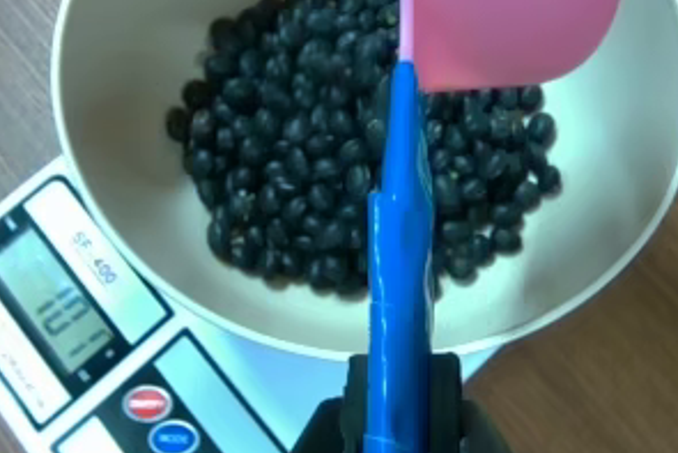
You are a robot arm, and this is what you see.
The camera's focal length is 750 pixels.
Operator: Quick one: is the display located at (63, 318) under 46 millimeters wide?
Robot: Yes
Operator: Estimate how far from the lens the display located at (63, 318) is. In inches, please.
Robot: 9.7 inches
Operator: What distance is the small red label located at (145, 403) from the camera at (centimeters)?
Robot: 23.6 centimeters
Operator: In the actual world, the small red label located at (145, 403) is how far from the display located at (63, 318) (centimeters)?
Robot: 4.1 centimeters
